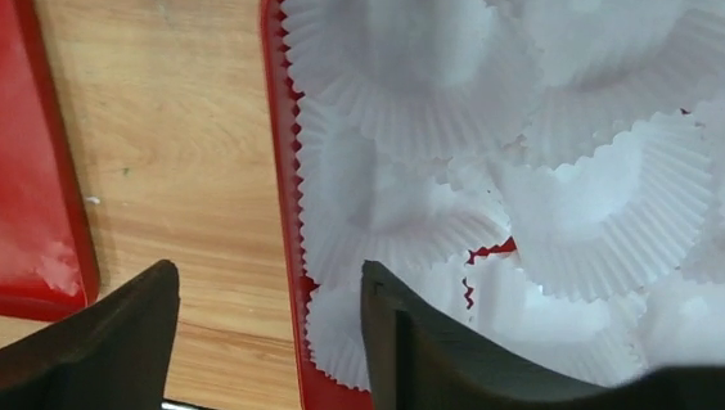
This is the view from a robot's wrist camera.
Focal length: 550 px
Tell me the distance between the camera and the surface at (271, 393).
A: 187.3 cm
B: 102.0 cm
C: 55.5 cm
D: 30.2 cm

D

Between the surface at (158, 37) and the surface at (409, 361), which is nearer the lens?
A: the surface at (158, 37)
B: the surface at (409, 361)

B

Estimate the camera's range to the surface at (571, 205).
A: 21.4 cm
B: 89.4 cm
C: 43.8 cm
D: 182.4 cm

A

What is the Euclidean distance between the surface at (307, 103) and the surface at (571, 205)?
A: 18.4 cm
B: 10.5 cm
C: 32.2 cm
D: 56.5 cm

B

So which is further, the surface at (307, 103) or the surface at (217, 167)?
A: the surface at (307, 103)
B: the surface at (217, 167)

B

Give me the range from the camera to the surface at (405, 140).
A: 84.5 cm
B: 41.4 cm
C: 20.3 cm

C

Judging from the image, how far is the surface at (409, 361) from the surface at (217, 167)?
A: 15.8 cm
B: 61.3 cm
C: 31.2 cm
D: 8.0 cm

A

